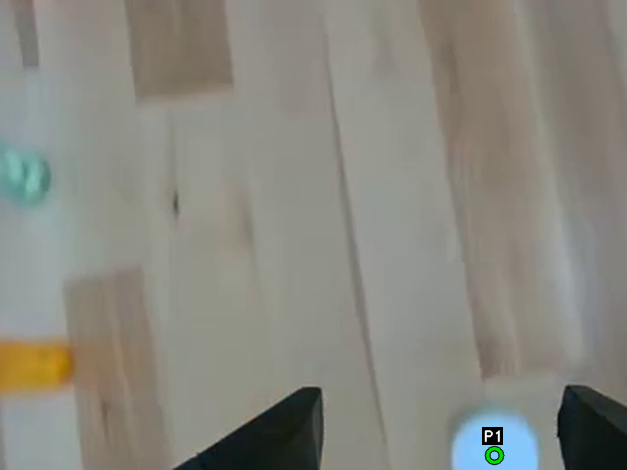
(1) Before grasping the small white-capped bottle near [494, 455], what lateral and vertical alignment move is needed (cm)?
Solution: right 2.0, down 4.4
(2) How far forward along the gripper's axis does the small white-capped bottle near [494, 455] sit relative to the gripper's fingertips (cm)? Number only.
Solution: 4.8
